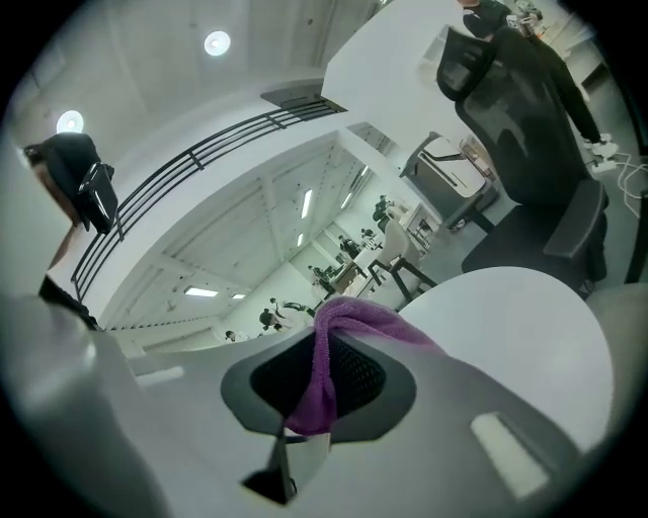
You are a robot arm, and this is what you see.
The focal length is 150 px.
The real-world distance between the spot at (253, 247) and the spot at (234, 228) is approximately 1.28 meters.
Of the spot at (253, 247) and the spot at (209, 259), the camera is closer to the spot at (209, 259).
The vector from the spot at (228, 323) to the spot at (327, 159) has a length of 5.93 meters.
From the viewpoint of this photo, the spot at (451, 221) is 0.62 meters away.
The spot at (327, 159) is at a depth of 3.43 meters.
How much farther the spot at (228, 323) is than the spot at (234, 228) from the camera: 1.78 meters.
